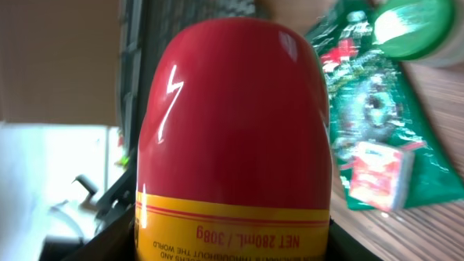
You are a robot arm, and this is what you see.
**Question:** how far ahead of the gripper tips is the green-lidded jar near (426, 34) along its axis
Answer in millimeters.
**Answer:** 160 millimeters more.

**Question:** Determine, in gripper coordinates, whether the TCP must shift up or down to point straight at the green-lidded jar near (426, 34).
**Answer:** Shift up.

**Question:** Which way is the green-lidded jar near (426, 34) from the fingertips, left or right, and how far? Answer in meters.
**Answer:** Around 0.174 meters to the right.

